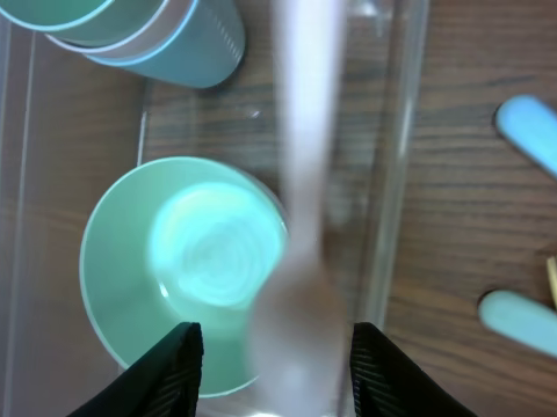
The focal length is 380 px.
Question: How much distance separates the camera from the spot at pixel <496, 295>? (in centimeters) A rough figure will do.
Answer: roughly 20 centimeters

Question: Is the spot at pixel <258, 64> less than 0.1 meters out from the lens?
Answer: no

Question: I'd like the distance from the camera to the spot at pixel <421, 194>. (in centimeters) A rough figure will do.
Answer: roughly 22 centimeters

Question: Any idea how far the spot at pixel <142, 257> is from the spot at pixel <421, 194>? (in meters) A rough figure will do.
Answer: roughly 0.17 meters

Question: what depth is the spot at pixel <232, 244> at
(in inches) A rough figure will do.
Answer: roughly 9 inches

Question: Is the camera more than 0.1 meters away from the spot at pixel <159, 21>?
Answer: yes

